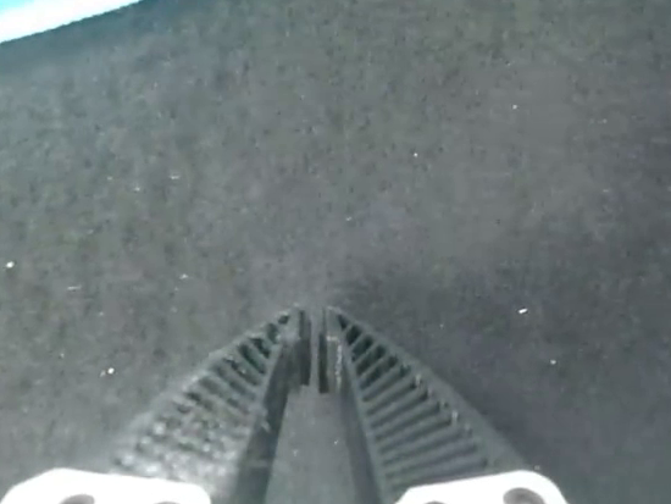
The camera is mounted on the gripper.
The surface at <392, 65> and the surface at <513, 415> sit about 9.2 centimetres from each other.
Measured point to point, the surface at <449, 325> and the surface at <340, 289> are 2.8 centimetres apart.
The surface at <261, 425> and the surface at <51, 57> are 11.8 centimetres apart.
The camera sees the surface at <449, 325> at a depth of 13.4 centimetres.
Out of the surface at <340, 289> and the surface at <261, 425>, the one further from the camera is the surface at <340, 289>.
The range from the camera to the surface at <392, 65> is 14.0 centimetres.
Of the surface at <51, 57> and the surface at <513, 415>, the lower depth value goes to the surface at <513, 415>.
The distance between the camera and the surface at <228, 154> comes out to 14.4 centimetres.
